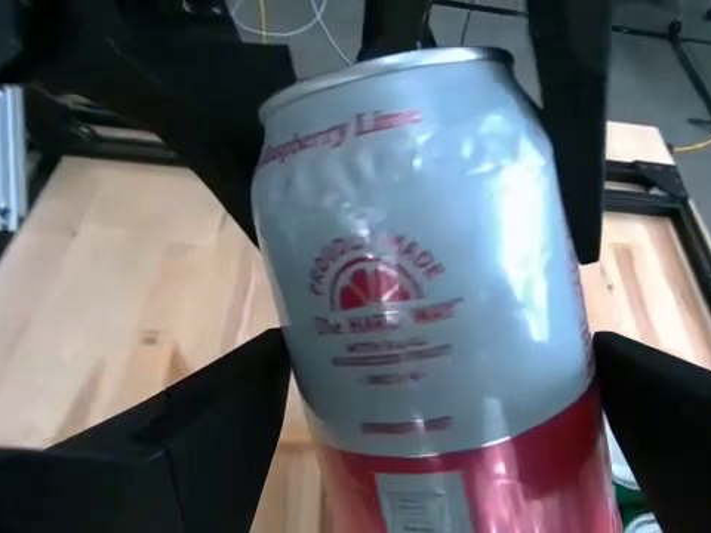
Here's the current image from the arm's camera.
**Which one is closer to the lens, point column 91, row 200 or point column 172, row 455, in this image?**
point column 172, row 455

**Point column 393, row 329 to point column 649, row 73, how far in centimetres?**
293.0

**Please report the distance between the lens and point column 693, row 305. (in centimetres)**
49.2

